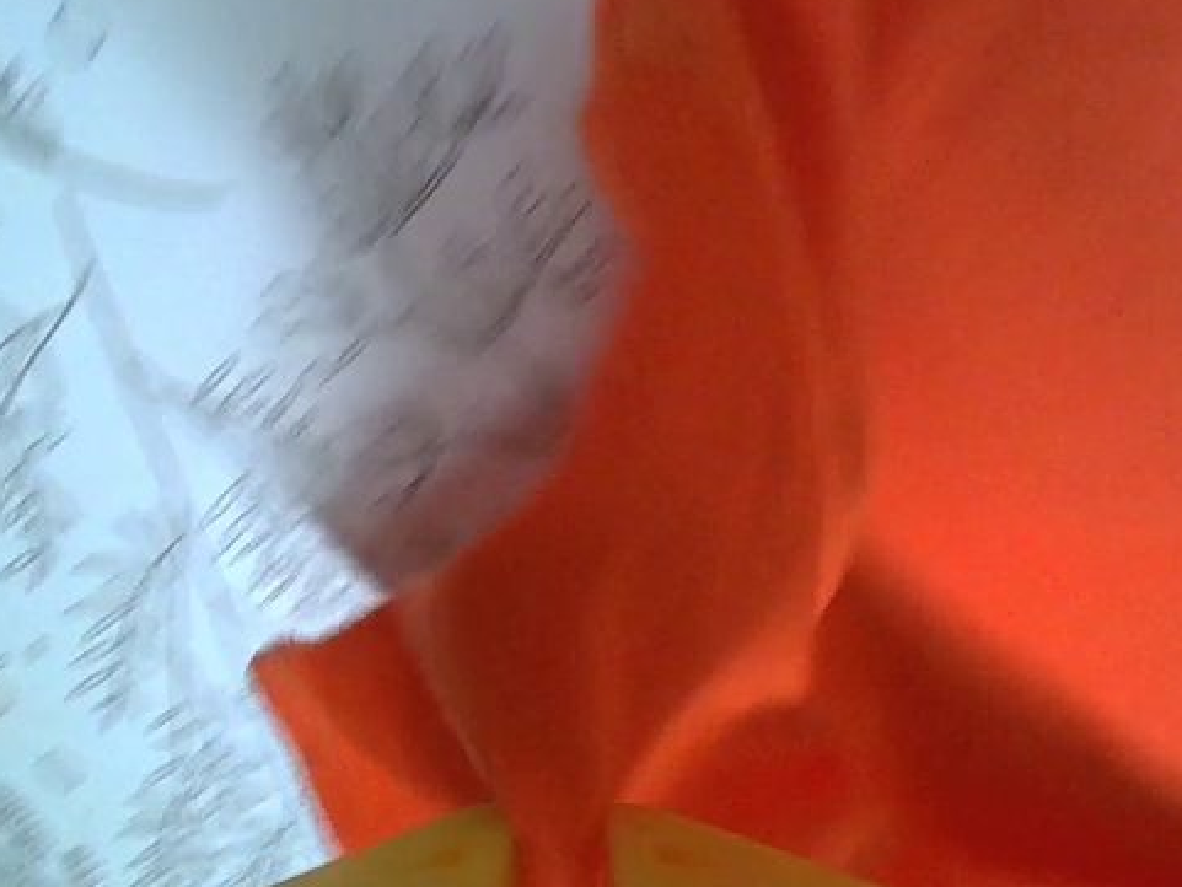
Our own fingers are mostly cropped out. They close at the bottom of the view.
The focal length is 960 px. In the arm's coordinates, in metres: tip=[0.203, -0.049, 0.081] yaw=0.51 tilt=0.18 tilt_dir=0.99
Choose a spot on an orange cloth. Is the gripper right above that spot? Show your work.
Orange cloth: at (959, 173)
Where the gripper would land: (489, 551)
Offset right in the picture ≈ 0.074 m
Offset up in the picture ≈ 0.058 m
Picture right, in the arm's axes = (cos(yaw), sin(yaw)) = (cos(0.51), sin(0.51)) = (0.873, 0.488)
Picture up, in the arm's axes = (-sin(yaw), cos(yaw)) = (-0.488, 0.873)
Move = offset right × picture right + offset up × picture up = 0.074 × (0.873, 0.488) + 0.058 × (-0.488, 0.873) = (0.036, 0.087) m
New position = tip + move = (0.203, -0.049) + (0.036, 0.087) = (0.239, 0.038) m
Length of the move = √(0.036² + 0.087²) = 0.094 m
Lined up (within 0.02 m)? 0.094 ≥ 0.02, so no
